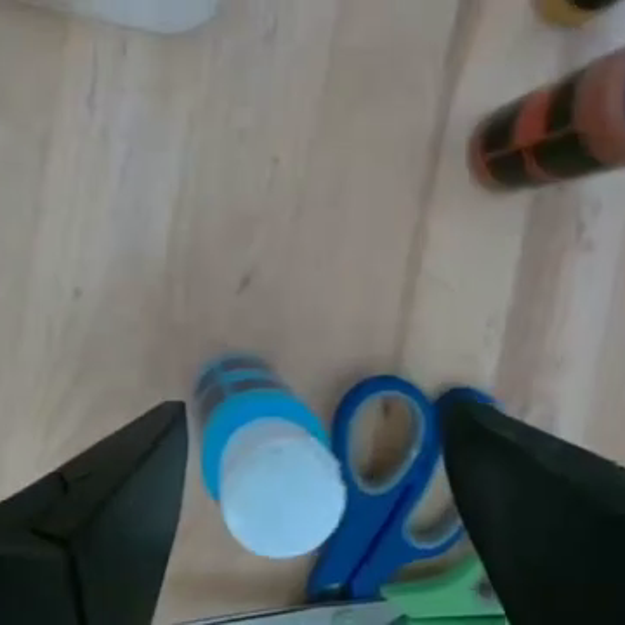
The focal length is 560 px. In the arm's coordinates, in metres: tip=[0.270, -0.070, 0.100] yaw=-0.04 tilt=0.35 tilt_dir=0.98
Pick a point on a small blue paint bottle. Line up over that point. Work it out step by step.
Small blue paint bottle: pixel (268, 460)
Going straight down, the gripper lands at: (256, 371)
Error right in the image ≈ -0.005 m, after correcting for the viewing angle (in raw pixels, the point is right of the landing spot)
Error up in the image ≈ -0.013 m
Image right, in the arm's axes = (cos(yaw), sin(yaw)) = (cos(-0.04), sin(-0.04)) = (0.999, -0.040)
Image up, in the arm's axes = (-sin(yaw), cos(yaw)) = (0.040, 0.999)
Move = error right × image right + error up × image up = -0.005 × (0.999, -0.040) + (-0.013) × (0.040, 0.999) = (-0.006, -0.013) m
Goal = tip + move = (0.270, -0.070) + (-0.006, -0.013) = (0.264, -0.083) m
Length of the move = √((-0.006)² + (-0.013)²) = 0.014 m
Already lined up (within 0.02 m)? 0.014 < 0.02, so yes
